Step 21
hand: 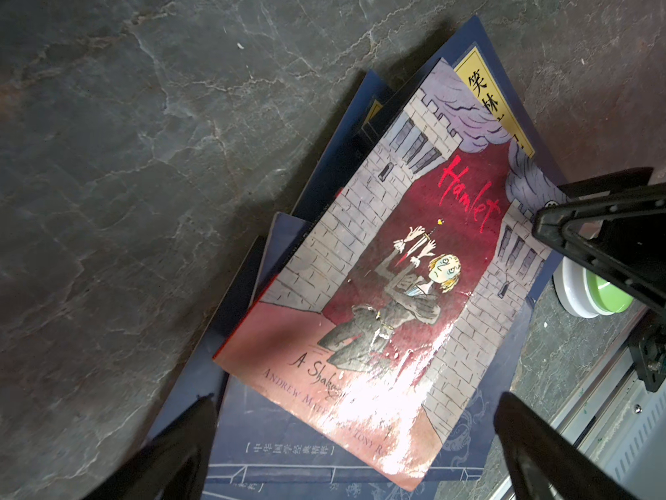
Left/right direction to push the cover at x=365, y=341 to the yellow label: right.
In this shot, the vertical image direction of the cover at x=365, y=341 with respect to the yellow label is down.
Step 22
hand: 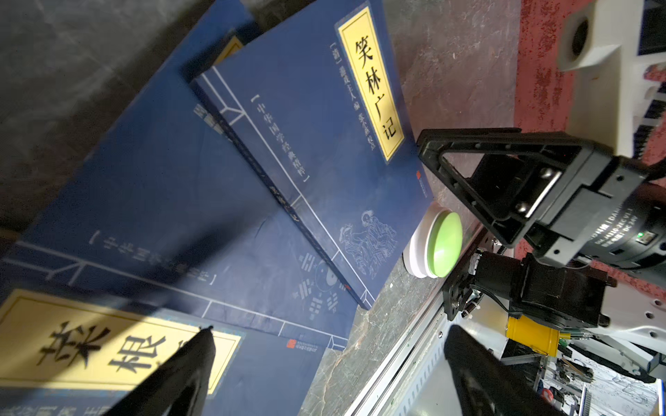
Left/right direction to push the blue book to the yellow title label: left.
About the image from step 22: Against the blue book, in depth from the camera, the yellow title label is closer.
